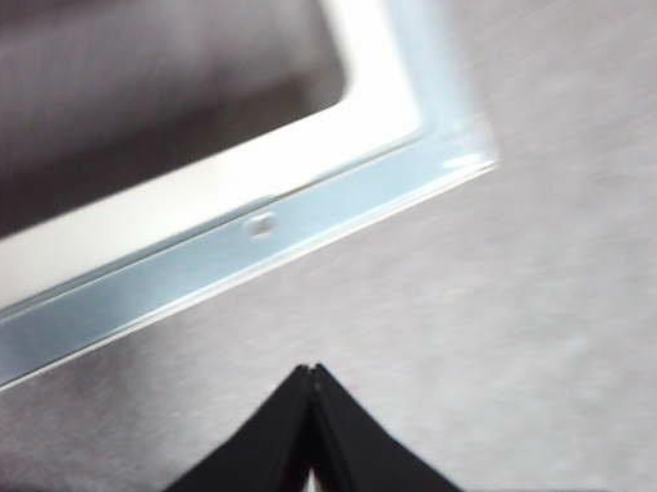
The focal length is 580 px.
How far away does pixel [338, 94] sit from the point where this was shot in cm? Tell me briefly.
24.7 centimetres from the camera.

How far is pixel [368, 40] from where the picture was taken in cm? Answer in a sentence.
I'd say 20.3 centimetres.

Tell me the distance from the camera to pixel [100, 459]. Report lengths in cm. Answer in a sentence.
Its depth is about 23.0 centimetres.

